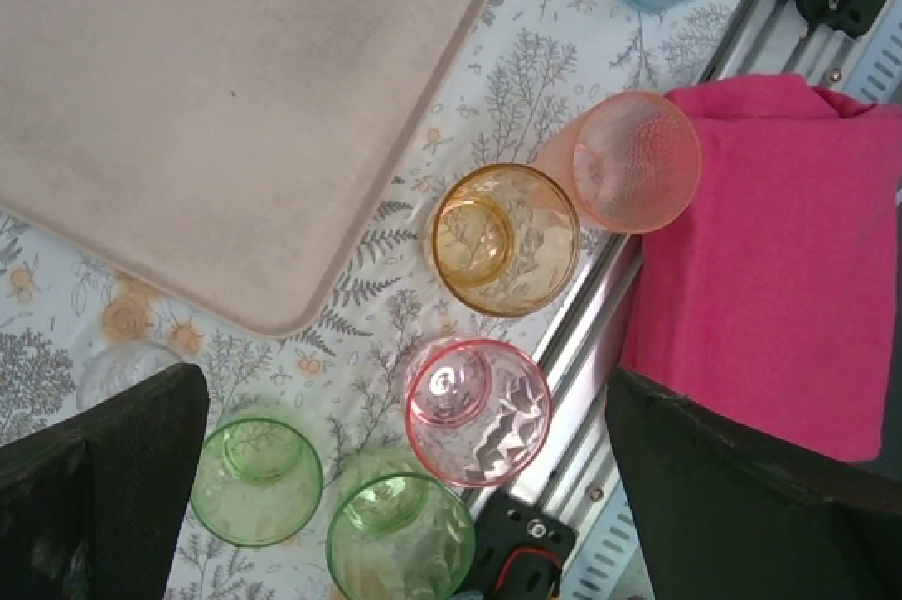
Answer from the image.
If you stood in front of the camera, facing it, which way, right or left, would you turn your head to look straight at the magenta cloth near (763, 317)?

left

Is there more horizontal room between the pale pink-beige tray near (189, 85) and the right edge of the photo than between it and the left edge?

yes

